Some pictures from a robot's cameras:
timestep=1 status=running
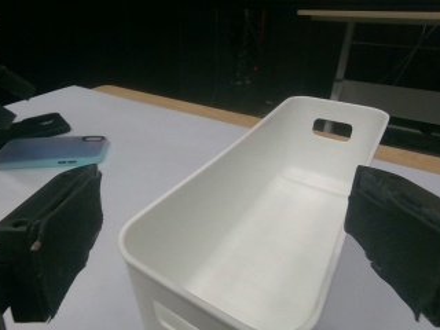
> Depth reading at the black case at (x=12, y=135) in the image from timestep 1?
43.1 centimeters
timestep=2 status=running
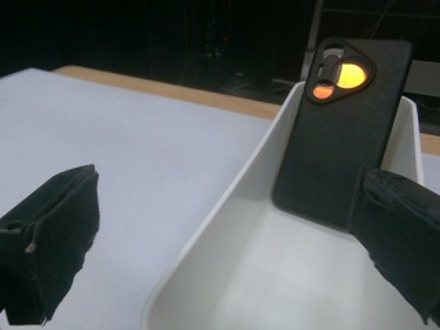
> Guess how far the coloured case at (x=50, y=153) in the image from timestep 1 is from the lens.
38.9 centimeters
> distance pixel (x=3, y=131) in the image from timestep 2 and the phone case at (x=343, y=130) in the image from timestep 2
42.1 centimeters
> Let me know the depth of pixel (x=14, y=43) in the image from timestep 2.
114.6 centimeters
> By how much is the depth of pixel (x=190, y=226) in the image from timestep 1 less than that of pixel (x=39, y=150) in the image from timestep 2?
14.2 centimeters
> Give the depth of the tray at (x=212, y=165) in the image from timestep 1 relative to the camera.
21.1 centimeters
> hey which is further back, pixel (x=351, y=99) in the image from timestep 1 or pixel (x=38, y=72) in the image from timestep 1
pixel (x=351, y=99) in the image from timestep 1
